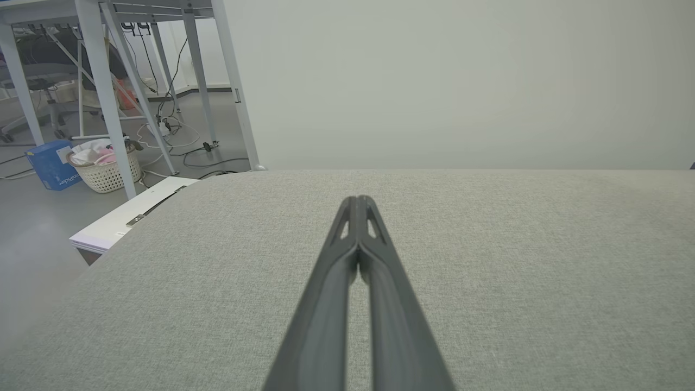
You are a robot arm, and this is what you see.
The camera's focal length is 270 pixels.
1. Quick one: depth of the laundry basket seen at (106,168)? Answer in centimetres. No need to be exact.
The camera is 112 centimetres from the laundry basket seen at (106,168).
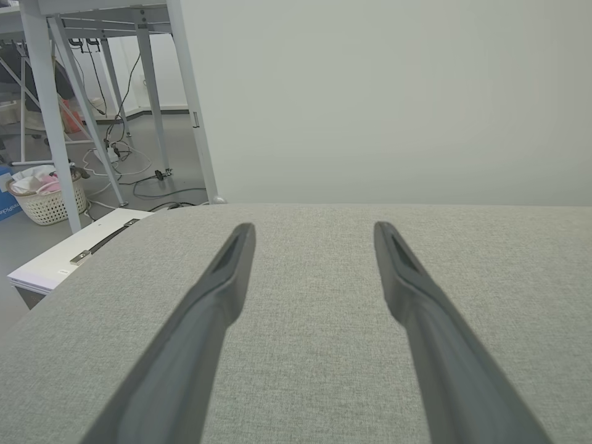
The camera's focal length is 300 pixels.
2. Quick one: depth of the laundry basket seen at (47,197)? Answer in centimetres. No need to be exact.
The camera is 119 centimetres from the laundry basket seen at (47,197).
